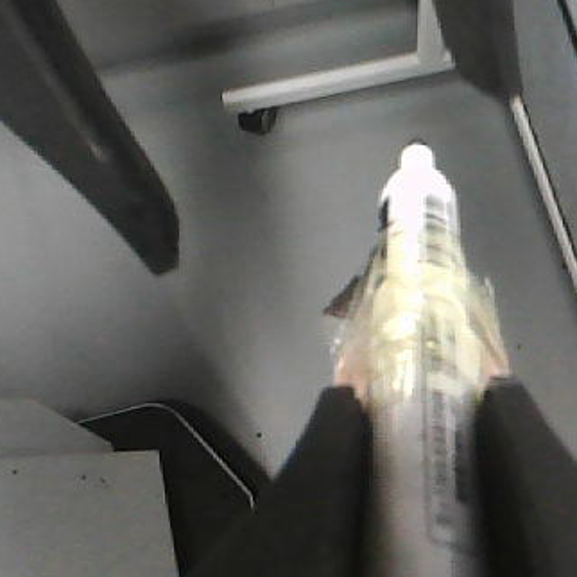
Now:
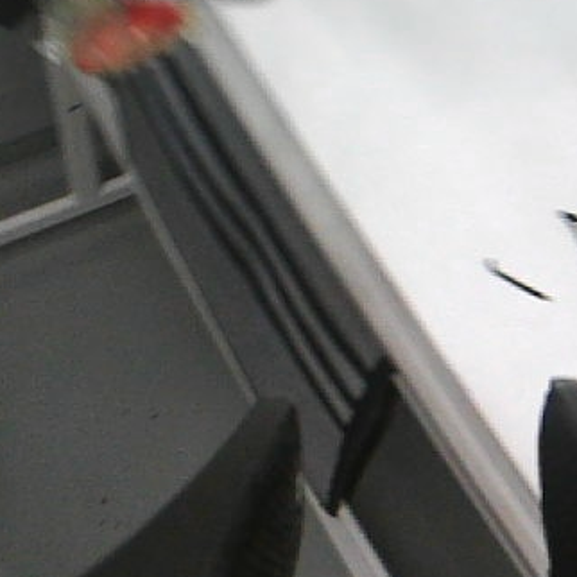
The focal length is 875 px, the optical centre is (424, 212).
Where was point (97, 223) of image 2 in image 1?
[435, 85]
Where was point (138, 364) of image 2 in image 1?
hidden
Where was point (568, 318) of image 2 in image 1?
out of view
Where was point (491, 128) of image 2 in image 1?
out of view
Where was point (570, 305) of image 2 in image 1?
out of view
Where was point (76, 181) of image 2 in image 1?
[422, 41]
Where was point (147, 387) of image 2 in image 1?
hidden
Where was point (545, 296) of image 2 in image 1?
out of view
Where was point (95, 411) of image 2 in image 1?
hidden
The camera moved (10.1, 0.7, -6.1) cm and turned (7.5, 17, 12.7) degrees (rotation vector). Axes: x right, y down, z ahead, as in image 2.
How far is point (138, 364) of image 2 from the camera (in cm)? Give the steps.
Match in image 1: hidden, so can't triangulate
Estimated depth ≈ 121.6 cm
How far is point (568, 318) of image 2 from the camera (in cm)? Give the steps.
Match in image 1: out of view, so can't triangulate
Estimated depth ≈ 32.0 cm
